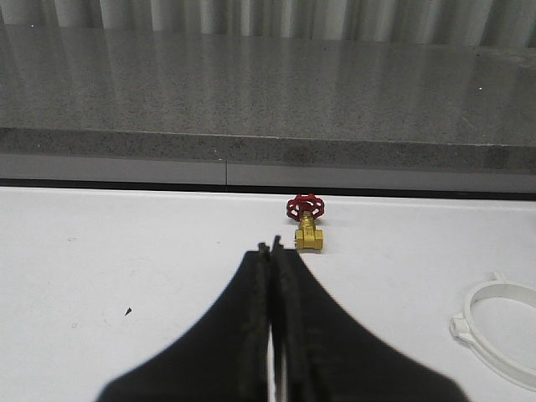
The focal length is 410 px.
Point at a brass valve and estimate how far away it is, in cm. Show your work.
Pixel: (304, 208)
Edge pixels: (305, 195), (305, 248)
Apparent size = 248 − 195 = 53 px
True size ≈ 7.3 cm
Distance from the camera = focal length × true size / apparent size = 410 × 7.3 / 53 = 56.5 cm
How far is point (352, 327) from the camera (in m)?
0.079
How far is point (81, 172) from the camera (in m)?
0.617
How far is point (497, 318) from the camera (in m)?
0.439
